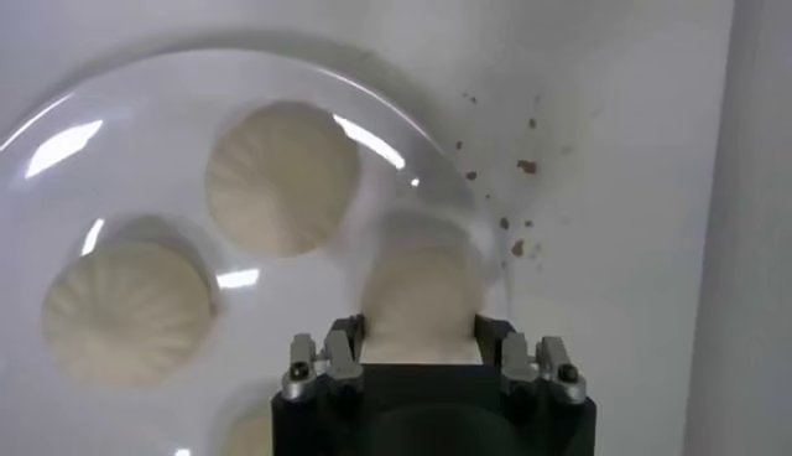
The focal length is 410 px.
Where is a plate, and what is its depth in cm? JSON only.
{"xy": [103, 159], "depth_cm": 22.9}
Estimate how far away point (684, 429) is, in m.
0.33
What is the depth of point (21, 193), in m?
0.22
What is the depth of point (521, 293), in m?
0.30
